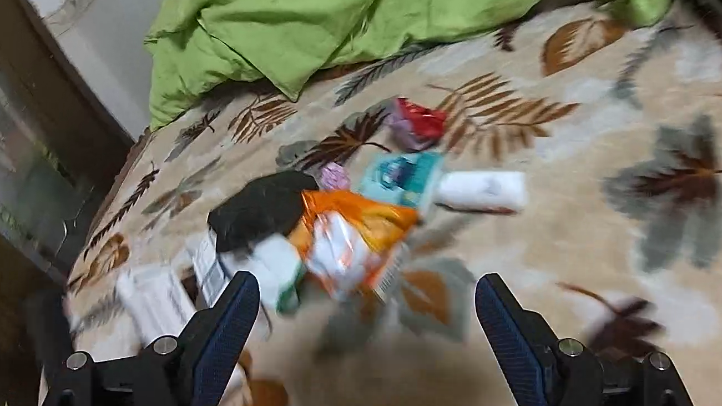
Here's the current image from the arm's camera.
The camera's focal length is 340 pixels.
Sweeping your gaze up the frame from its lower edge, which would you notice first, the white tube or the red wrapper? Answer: the white tube
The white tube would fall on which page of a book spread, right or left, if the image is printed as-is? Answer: right
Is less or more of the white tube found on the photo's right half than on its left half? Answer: more
